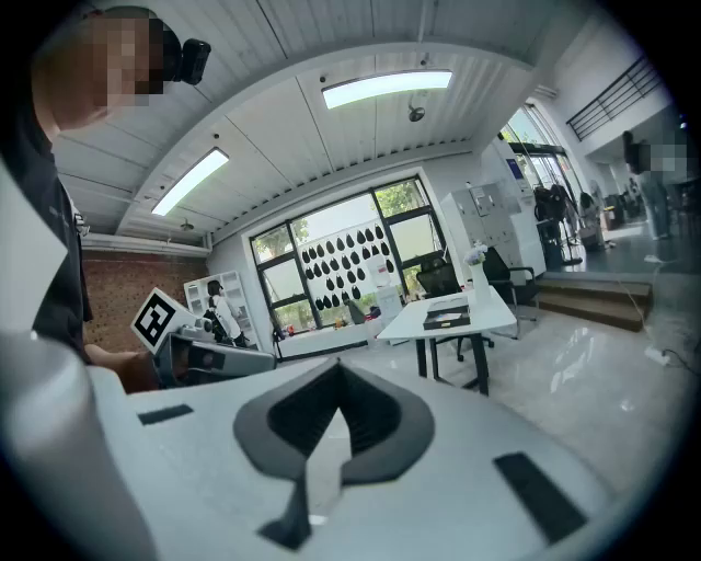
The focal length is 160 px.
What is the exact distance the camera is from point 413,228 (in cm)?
281.3

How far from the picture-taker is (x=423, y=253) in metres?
2.82

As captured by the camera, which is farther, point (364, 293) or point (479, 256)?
point (364, 293)

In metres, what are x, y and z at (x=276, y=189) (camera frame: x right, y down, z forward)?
(-1.127, -1.511, 2.448)

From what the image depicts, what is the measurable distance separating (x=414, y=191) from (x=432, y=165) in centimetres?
56.1

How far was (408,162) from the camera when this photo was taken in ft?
7.85

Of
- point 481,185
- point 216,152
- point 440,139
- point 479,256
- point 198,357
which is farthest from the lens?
point 440,139

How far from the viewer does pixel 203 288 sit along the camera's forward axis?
237.8cm

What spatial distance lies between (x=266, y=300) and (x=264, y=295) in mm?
120

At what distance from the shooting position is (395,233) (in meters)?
2.85

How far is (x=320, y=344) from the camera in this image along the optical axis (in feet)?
8.94

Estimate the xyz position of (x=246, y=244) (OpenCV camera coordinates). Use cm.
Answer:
(-195.0, -69.5, 301.0)

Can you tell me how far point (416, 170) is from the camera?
8.228 feet

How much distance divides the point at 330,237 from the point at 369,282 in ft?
3.61

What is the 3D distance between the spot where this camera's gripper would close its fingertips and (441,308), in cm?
97.0

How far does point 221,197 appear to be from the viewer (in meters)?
2.04

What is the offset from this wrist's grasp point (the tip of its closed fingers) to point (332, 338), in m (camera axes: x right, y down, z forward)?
(-0.191, 0.934, 2.586)

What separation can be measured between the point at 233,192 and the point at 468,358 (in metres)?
3.67

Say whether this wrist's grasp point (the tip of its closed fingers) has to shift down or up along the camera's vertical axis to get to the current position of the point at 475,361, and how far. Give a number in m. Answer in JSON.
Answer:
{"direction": "down", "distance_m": 0.396}

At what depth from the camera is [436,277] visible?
2001 millimetres

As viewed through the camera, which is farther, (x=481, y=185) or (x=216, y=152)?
(x=481, y=185)

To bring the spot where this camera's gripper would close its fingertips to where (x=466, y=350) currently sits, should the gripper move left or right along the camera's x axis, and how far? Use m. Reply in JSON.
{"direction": "right", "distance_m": 1.336}

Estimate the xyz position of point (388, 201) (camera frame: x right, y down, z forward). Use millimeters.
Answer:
(817, -1455, 2842)

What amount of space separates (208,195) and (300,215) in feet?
5.33

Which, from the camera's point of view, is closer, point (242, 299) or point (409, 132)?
point (409, 132)

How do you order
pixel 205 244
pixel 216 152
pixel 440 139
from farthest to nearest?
pixel 205 244, pixel 440 139, pixel 216 152

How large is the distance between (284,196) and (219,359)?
3.07 meters
